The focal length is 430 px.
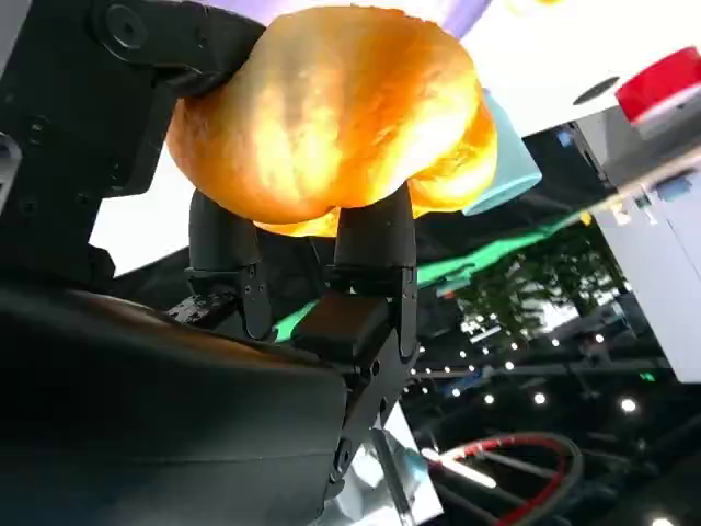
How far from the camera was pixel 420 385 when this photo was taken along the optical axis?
13.493ft

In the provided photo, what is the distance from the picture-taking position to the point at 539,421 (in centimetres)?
402.8

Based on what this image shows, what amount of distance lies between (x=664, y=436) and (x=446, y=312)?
1930mm

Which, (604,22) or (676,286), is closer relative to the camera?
(604,22)

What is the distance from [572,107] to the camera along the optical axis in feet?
1.797

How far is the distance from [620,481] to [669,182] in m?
2.777

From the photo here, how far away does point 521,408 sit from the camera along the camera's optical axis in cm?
409.3

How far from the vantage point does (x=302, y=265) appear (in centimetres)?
83.8

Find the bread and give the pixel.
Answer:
[329,116]

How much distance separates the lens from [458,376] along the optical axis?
412.0 cm

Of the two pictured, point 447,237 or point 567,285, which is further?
point 567,285

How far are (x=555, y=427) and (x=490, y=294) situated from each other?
4.600 ft

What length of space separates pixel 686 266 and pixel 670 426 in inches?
82.73

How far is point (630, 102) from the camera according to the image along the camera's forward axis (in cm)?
54.6

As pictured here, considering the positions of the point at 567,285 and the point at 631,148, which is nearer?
the point at 631,148

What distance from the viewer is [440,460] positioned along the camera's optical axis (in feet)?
13.474

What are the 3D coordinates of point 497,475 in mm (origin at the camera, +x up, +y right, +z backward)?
(-1991, 1404, -4071)

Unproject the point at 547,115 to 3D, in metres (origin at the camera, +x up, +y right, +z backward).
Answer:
(0.192, 0.248, -0.539)
